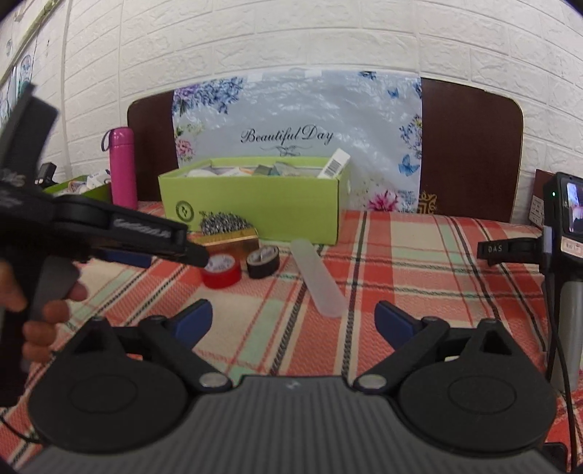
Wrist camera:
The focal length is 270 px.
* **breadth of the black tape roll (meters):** 0.037
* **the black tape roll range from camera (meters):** 0.295
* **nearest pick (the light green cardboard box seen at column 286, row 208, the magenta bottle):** light green cardboard box
